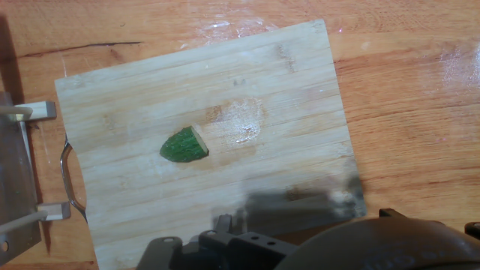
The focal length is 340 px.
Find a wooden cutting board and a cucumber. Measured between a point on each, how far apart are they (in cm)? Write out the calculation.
Wooden cutting board: pixel (247, 88), depth ≈ 40.7 cm
Cucumber: pixel (184, 148), depth ≈ 37.6 cm
Offset across the image ≈ 10.0 cm
Depth offset = 40.7 - 37.6 = 3.1 cm
Distance = √(offset across the image² + depth offset²) = √(10.0² + 3.1²) = 10.5 cm
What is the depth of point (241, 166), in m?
0.409
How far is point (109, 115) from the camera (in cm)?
40.9
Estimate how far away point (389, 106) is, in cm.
41.9
